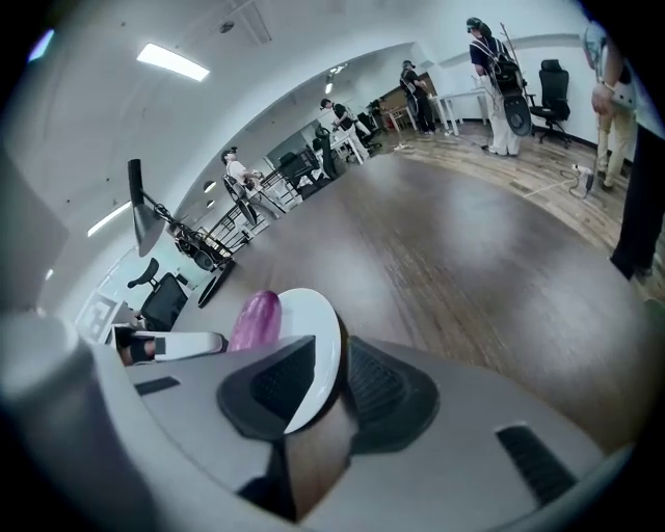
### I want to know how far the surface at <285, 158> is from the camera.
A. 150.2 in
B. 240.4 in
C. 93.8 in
C

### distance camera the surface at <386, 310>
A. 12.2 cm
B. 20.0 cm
A

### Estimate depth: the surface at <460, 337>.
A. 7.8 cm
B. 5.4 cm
A

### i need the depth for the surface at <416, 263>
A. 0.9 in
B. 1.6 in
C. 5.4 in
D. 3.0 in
C

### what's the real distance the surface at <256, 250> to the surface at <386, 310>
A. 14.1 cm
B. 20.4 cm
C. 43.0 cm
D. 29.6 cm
C

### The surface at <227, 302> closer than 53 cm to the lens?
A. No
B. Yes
B

